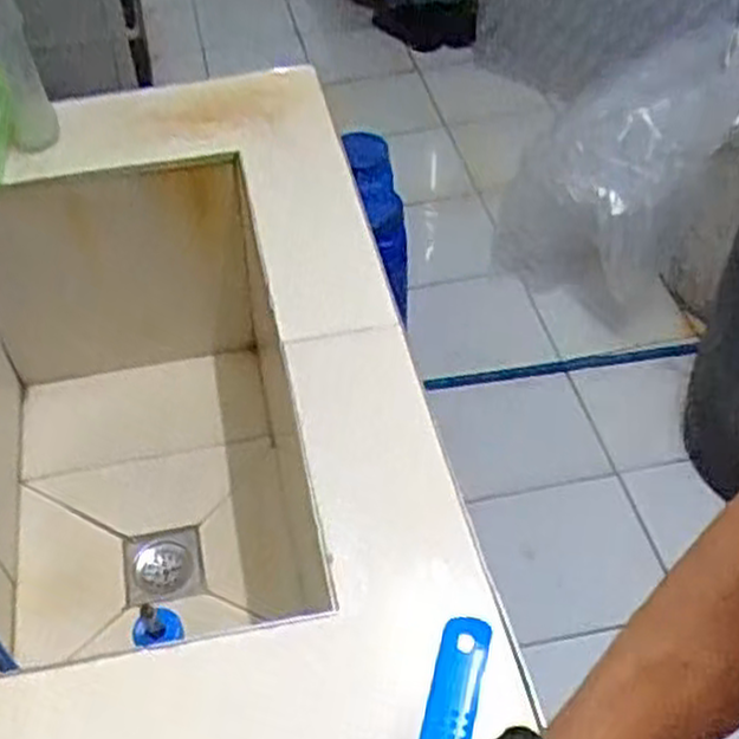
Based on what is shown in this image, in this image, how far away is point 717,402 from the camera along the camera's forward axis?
169.6 centimetres

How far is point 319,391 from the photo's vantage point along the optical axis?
0.83m

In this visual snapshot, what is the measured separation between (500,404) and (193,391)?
803mm

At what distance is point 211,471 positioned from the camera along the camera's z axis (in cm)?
131.5

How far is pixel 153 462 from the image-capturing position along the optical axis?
132.5 cm

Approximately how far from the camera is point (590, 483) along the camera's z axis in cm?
177.3

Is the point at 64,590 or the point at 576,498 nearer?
the point at 64,590

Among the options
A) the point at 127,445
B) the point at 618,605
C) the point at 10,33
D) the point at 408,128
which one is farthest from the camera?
the point at 408,128

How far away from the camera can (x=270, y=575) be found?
1241mm

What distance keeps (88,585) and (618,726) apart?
3.032ft

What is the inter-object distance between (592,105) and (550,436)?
770 mm

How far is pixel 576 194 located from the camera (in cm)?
189.5

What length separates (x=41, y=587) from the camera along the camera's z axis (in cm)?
120.4

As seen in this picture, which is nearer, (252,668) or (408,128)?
(252,668)

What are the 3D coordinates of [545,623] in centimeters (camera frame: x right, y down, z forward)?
(30.2, 43.7, 159.4)

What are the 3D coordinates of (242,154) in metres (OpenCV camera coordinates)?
(-0.165, -0.278, 1.218)

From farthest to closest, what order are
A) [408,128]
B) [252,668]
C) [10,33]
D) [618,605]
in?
[408,128]
[618,605]
[10,33]
[252,668]

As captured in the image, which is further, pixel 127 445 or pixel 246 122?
pixel 127 445

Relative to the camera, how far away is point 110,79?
256.9 cm

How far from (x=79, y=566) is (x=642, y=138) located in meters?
1.34

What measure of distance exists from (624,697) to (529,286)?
182.0cm

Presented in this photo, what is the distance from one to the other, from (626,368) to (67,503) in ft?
3.99

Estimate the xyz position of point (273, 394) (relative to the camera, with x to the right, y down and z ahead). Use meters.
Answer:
(-0.140, 0.037, 1.356)
